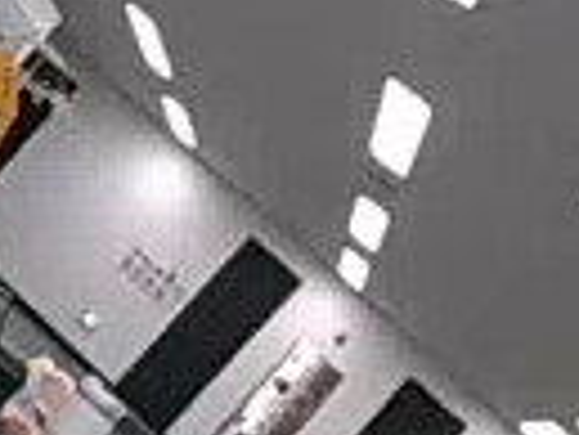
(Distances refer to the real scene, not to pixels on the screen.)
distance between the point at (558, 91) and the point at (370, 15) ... 1.0 m
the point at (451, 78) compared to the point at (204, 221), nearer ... The point at (451, 78)
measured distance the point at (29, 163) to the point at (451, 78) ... 4.5 m
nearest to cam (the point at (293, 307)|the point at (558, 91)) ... The point at (558, 91)
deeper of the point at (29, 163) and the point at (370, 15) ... The point at (29, 163)
